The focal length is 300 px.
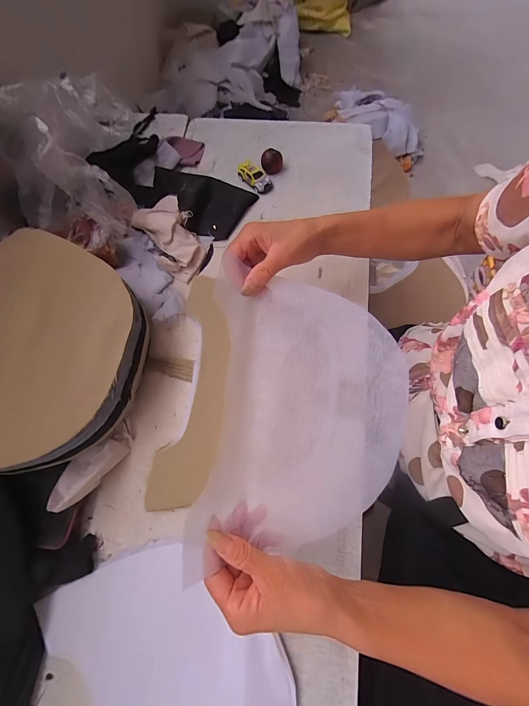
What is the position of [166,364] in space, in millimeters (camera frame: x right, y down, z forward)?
(-132, 16, 420)

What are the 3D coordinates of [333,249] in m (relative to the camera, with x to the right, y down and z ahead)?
(0.083, -0.122, 0.351)

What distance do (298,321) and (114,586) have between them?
34.7 cm

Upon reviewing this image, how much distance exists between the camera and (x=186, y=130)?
56.4 centimetres

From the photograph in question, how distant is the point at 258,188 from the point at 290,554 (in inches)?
19.85

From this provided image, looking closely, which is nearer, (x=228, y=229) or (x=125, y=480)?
(x=125, y=480)

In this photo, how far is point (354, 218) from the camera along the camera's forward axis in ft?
1.108

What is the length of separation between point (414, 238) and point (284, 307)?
7.23 inches

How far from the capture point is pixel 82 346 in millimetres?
358

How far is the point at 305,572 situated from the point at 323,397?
0.147m

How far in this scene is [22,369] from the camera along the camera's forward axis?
35.0 cm

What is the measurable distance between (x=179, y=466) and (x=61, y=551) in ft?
0.496

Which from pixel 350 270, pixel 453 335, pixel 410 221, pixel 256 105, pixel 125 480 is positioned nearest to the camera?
pixel 453 335

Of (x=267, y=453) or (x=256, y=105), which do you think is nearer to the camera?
(x=267, y=453)

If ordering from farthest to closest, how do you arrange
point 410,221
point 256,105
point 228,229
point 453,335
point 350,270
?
1. point 256,105
2. point 228,229
3. point 350,270
4. point 410,221
5. point 453,335

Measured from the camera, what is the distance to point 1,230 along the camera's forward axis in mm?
440

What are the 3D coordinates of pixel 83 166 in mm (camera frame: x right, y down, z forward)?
(-228, -237, 395)

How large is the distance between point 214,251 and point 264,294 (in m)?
0.195

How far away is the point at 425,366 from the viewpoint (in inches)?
16.23

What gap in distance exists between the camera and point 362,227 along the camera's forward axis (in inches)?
13.16

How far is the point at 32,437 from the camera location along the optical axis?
1.069 ft

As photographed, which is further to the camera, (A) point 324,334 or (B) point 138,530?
(B) point 138,530

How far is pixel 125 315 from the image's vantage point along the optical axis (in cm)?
36.6
